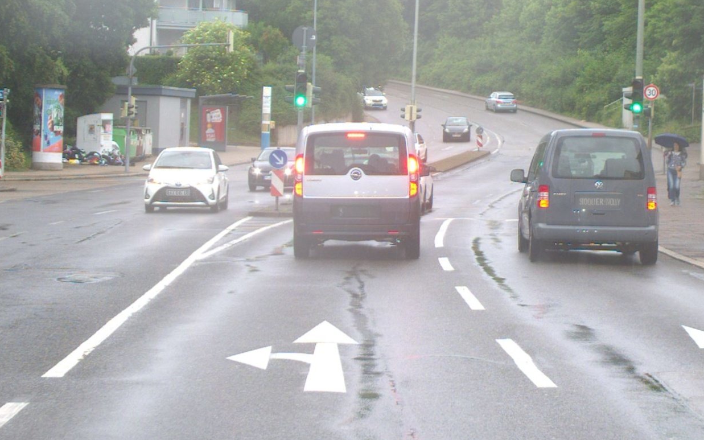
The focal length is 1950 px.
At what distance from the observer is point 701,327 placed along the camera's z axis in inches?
677

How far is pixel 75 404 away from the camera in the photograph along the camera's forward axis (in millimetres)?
11537

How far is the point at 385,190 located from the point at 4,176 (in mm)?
49222

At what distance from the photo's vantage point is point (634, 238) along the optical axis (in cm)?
2546

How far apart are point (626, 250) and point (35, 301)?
10056 millimetres

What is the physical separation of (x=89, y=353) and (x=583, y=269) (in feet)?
38.5

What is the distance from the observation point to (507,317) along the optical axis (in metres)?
17.7

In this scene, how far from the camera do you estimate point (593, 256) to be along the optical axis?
27490 millimetres

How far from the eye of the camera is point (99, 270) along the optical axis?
23649 millimetres

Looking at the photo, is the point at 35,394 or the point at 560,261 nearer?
the point at 35,394

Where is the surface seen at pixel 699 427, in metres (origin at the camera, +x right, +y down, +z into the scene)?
(1.96, 1.16, 11.01)

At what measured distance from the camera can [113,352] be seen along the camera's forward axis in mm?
14529

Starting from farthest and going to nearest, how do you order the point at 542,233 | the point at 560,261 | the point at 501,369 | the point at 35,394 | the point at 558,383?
the point at 542,233, the point at 560,261, the point at 501,369, the point at 558,383, the point at 35,394

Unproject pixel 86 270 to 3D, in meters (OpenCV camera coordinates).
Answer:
(-3.19, 0.60, 23.55)

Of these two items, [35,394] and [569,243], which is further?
[569,243]

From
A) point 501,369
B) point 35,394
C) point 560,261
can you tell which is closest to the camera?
point 35,394

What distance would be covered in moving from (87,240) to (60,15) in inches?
1890

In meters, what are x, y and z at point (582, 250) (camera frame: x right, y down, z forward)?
(3.11, 0.41, 26.27)

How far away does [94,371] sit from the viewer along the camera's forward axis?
13.3 metres

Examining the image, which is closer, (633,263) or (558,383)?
(558,383)

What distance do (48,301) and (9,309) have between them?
93 centimetres

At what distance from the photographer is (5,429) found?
10.5m

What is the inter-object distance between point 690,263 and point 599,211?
167 centimetres
